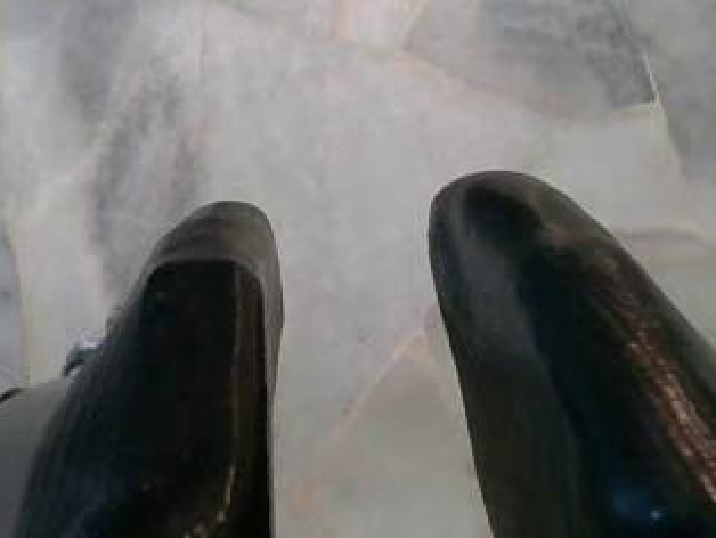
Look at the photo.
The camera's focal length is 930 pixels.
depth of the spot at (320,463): 671 mm
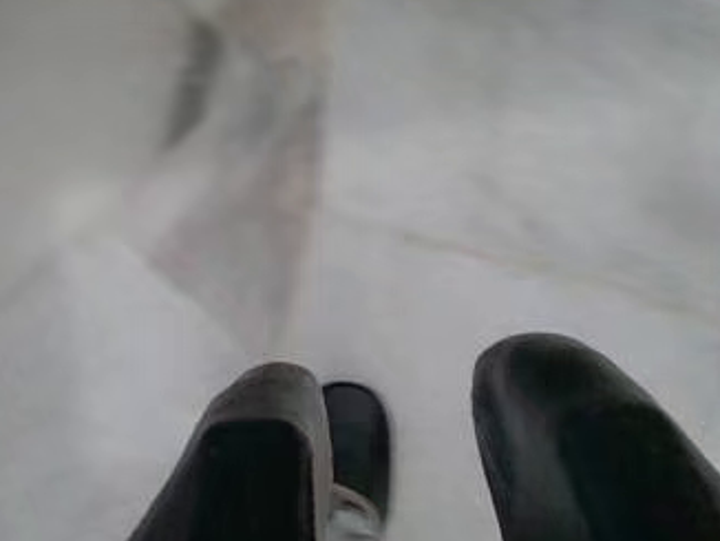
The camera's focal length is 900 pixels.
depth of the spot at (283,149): 652 mm
